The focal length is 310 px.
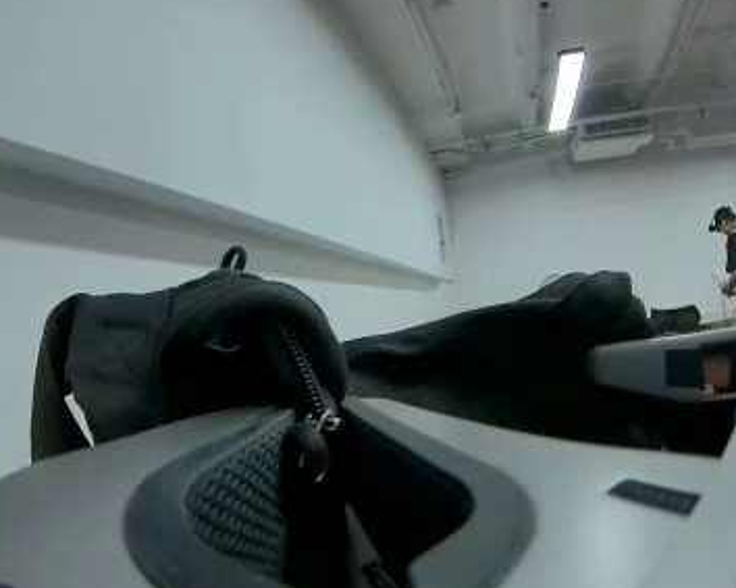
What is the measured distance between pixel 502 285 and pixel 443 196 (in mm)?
1419

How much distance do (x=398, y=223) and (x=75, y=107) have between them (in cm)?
196.7

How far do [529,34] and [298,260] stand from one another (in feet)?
8.820

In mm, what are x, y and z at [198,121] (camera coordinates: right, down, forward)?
(-444, -457, 674)

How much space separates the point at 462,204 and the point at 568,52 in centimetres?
260.1

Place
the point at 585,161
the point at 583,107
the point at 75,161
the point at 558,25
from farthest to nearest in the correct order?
the point at 585,161, the point at 583,107, the point at 558,25, the point at 75,161

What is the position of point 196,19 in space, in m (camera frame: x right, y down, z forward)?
(-0.485, -0.809, 0.621)

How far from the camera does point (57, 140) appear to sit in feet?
1.182

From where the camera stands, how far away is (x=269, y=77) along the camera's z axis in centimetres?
94.1

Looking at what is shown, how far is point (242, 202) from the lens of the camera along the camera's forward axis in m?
0.830

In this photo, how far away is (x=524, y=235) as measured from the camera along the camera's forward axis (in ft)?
12.957

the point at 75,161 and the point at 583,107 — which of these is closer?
the point at 75,161

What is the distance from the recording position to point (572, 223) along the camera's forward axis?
12.171 ft

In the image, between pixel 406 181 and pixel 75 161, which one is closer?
pixel 75 161

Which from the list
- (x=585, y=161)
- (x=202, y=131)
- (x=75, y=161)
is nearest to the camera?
(x=75, y=161)

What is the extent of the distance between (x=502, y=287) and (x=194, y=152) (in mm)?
4058

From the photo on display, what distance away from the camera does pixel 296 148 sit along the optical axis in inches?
42.92

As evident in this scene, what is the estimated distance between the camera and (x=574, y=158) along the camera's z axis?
3.394 m

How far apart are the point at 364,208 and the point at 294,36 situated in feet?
3.072

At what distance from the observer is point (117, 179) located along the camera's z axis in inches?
20.31

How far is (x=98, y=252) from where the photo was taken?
55.6 cm

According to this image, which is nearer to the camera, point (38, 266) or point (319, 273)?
point (38, 266)

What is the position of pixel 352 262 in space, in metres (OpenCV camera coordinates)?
(-0.086, -0.175, 1.764)
